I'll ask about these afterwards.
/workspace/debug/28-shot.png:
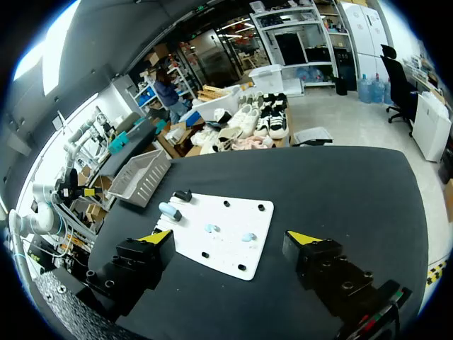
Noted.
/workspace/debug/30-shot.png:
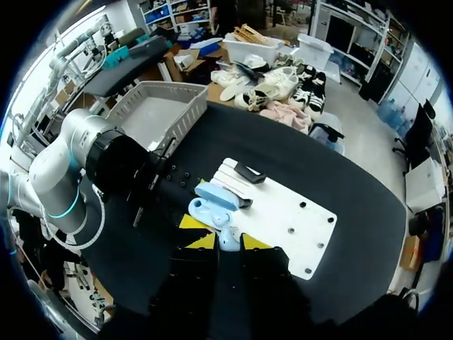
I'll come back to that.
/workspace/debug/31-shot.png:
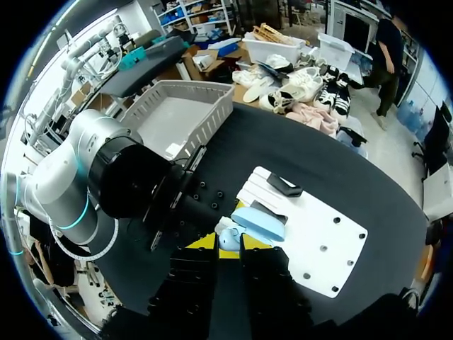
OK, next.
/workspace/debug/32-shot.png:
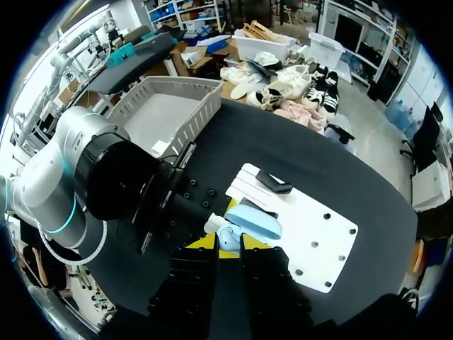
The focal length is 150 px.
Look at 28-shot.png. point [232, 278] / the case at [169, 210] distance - 206 millimetres
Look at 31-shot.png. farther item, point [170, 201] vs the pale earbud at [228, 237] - Point [170, 201]
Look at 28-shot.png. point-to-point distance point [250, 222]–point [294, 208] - 91 millimetres
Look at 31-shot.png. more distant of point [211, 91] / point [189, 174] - Point [211, 91]
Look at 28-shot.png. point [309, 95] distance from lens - 2132 millimetres
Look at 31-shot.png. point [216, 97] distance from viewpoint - 389 millimetres
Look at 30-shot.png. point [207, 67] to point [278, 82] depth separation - 710 millimetres
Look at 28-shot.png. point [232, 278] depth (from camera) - 224 millimetres
